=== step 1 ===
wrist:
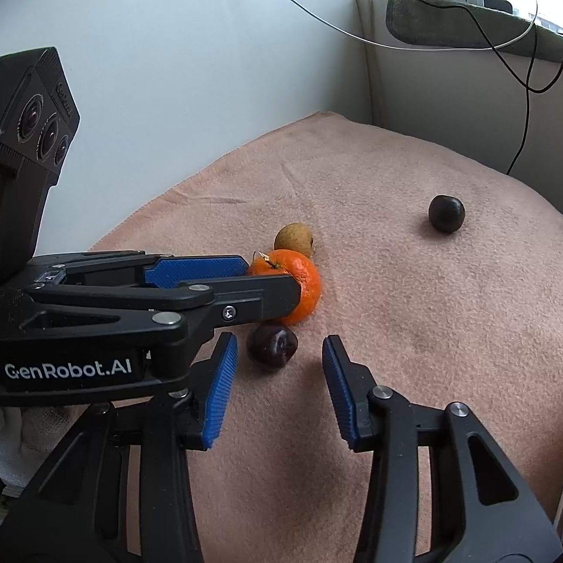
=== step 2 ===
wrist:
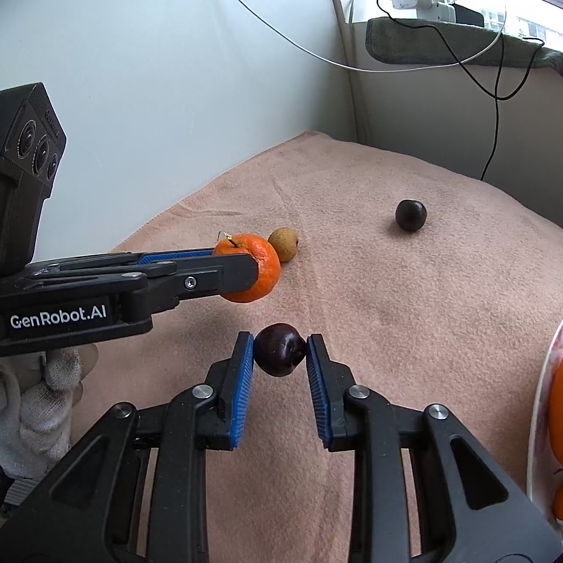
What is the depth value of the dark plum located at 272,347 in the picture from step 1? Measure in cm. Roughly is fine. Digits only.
12

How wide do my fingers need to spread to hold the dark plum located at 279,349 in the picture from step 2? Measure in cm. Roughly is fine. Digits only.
2

